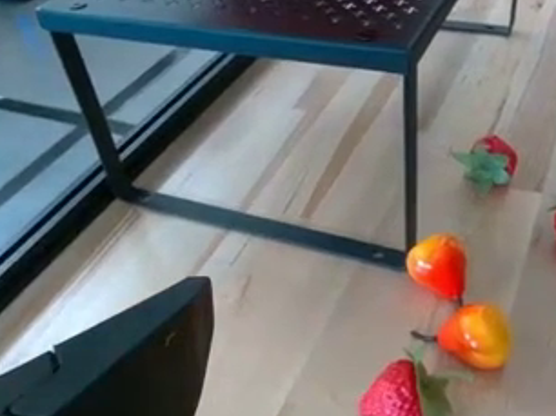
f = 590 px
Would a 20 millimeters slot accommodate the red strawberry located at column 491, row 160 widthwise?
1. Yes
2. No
2
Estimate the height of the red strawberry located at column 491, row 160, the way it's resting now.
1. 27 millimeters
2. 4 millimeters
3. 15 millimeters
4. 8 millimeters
1
